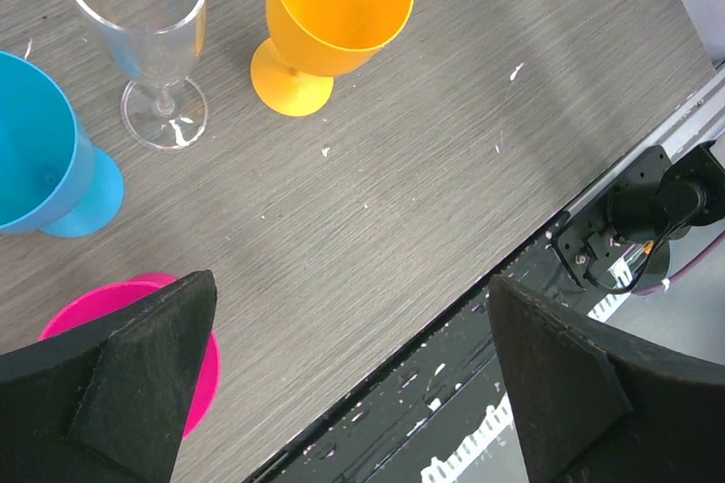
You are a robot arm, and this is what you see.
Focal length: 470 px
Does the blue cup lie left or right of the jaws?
left

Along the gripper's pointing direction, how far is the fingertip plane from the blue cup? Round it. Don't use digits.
five inches

